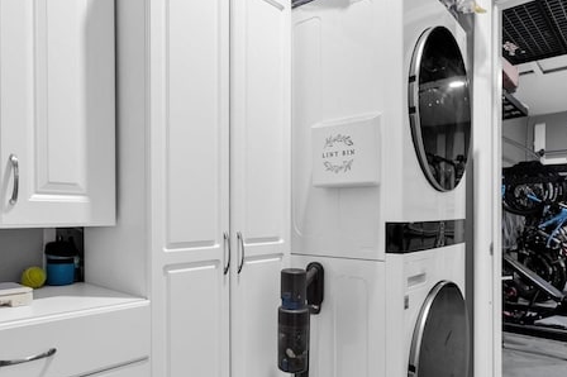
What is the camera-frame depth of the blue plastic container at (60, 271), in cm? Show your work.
Opposite edges: (45, 271), (76, 271)
True size parallel to the image plane ≈ 10.4 cm
Apparent size = 76 - 45 = 31 px
Focal length ≈ 410 px
Depth = focal length * true size / apparent size = 410 * 10.4 / 31 = 137.5 cm
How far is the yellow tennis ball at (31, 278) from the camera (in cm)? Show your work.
Opposite edges: (20, 277), (46, 277)
True size parallel to the image plane ≈ 8.6 cm
Apparent size = 46 - 20 = 26 px
Depth = focal length * true size / apparent size = 410 * 8.6 / 26 = 135.6 cm
